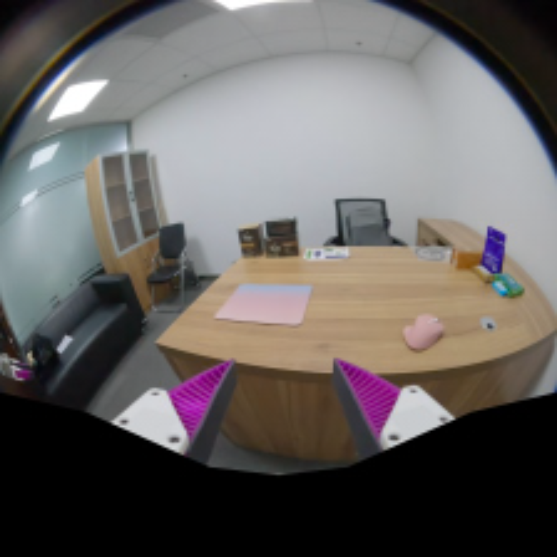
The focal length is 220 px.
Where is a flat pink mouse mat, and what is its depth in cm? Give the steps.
Position in the image: (267, 304)
Endpoints: (225, 304), (307, 304)
Size in the image = 307 - 225 = 82 px
True size ≈ 25.7 cm
Distance = focal length * true size / size in the image = 220 * 25.7 / 82 = 69.0 cm
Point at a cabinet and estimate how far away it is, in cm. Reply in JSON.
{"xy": [125, 212], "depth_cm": 178.3}
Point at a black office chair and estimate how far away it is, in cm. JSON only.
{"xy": [366, 225], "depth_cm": 147.8}
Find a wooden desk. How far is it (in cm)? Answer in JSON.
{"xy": [349, 319], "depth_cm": 53.0}
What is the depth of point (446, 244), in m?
0.996
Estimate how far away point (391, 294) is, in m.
0.600
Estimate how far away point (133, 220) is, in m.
1.895
